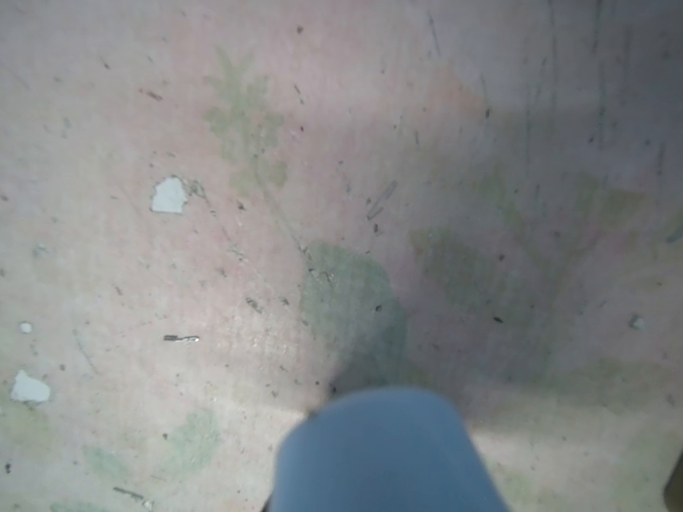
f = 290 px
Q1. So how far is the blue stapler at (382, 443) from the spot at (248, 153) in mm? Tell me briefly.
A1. Approximately 83 mm.

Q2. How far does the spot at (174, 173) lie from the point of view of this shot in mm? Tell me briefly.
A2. The depth is 88 mm.

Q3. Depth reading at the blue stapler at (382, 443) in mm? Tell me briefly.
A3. The depth is 75 mm.

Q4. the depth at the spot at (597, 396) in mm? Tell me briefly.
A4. About 90 mm from the camera.

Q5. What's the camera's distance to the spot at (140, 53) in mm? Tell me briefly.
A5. That's 82 mm.

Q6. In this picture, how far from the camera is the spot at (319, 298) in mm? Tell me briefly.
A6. About 93 mm from the camera.

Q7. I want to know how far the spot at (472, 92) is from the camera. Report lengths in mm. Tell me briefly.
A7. Approximately 75 mm.

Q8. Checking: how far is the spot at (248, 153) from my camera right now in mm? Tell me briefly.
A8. It's 85 mm away.

